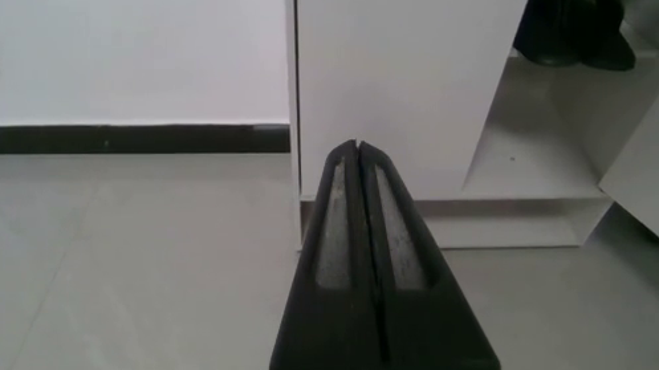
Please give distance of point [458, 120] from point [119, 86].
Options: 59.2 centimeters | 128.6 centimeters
59.2 centimeters

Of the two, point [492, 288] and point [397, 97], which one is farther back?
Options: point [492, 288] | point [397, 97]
point [492, 288]

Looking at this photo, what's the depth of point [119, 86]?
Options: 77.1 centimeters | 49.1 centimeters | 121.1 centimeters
77.1 centimeters

